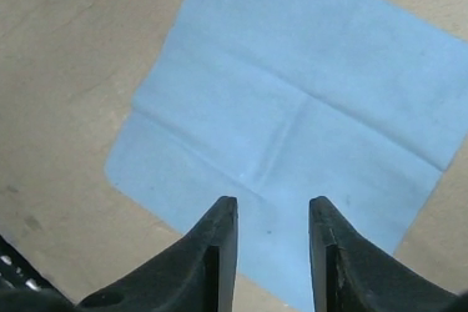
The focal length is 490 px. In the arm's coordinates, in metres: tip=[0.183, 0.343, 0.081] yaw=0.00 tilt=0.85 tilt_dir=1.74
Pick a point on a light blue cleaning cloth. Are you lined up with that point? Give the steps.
Light blue cleaning cloth: pixel (295, 89)
Going straight down, the gripper lands at: (303, 181)
Gap right in the image ~ -0.003 m
Gap up in the image ~ 0.040 m
Image right, in the arm's axes = (cos(yaw), sin(yaw)) = (cos(0.00), sin(0.00)) = (1.000, 0.000)
Image up, in the arm's axes = (-sin(yaw), cos(yaw)) = (0.000, 1.000)
Move = gap right * image right + gap up * image up = -0.003 * (1.000, 0.000) + 0.040 * (0.000, 1.000) = (-0.003, 0.040) m
Target = tip + move = (0.183, 0.343) + (-0.003, 0.040) = (0.180, 0.383) m
Distance to move = sqrt((-0.003)**2 + 0.040**2) = 0.040 m
Lined up (within 0.02 m)? 0.040 >= 0.02, so no
